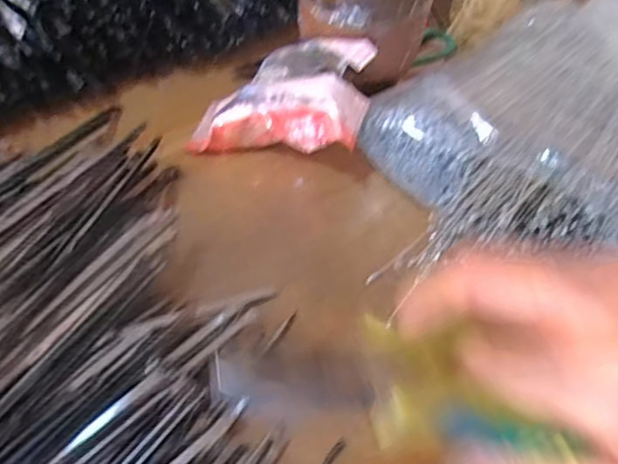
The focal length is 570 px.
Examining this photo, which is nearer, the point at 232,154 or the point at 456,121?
the point at 456,121

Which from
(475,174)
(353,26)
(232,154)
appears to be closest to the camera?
(475,174)

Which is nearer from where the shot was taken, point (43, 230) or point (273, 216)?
point (43, 230)

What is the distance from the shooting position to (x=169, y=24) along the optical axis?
40.5 centimetres

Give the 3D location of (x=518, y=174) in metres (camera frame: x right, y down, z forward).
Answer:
(0.110, -0.030, 0.299)

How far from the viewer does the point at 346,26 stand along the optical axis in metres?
0.350

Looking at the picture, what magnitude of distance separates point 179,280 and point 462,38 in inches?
12.69

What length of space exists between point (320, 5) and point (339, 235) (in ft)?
0.473

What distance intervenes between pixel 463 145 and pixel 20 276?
0.228 metres

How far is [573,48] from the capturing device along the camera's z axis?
0.377m

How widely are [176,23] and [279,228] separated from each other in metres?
0.176

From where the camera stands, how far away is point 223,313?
29.8 centimetres

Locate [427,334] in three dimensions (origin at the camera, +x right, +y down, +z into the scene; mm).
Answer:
(38, 33, 182)

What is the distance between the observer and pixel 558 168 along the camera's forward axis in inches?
11.58

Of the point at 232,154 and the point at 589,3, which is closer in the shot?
the point at 232,154

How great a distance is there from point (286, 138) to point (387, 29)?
92 millimetres

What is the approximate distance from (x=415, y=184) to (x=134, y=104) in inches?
8.39

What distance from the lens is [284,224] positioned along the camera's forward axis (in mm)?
357

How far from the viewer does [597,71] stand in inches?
14.04

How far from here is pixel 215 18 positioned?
1.381 feet

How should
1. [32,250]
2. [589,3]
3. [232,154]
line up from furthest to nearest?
1. [589,3]
2. [232,154]
3. [32,250]

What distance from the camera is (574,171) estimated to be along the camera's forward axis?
0.957 feet

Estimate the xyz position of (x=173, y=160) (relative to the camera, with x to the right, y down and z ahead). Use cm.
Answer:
(-9.0, -4.7, 37.6)
